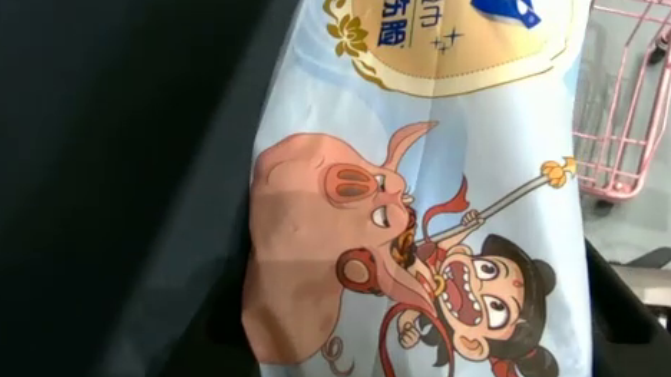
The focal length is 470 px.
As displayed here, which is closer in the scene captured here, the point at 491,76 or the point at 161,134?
the point at 491,76

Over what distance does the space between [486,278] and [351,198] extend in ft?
0.108

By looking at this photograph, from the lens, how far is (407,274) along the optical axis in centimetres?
9.3

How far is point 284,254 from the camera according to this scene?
0.316ft

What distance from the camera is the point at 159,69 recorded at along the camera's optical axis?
26.2 centimetres

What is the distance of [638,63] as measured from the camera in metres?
1.306

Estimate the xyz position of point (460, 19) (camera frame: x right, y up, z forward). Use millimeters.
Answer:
(30, 40, 113)

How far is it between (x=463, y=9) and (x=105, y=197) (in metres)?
0.187

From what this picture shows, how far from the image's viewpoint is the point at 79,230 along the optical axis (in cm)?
22.3

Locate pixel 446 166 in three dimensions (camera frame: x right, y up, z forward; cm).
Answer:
(2.4, 0.5, 10.3)

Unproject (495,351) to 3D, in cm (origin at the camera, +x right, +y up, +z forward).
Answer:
(3.0, -3.0, 8.4)

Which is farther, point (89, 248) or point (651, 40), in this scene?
point (651, 40)

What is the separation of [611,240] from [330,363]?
1.197m

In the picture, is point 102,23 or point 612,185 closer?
point 102,23

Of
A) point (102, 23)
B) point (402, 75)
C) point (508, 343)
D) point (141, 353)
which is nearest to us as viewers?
point (508, 343)

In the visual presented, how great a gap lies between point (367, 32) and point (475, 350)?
0.263ft

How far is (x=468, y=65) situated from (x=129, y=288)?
171mm

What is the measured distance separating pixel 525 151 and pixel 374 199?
0.110 ft

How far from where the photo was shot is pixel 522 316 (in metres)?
0.086

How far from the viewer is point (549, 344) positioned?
0.272 feet

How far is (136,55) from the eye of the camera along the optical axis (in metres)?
0.265

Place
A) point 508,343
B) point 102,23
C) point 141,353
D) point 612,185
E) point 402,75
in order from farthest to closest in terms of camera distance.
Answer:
point 612,185 > point 102,23 > point 141,353 > point 402,75 > point 508,343

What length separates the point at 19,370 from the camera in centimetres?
19.5
